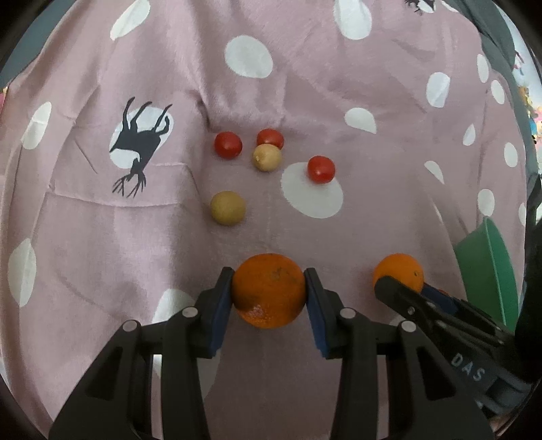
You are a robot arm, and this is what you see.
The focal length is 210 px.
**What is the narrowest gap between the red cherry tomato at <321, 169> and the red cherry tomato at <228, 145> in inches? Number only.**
2.6

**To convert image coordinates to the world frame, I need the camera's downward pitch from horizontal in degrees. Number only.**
56

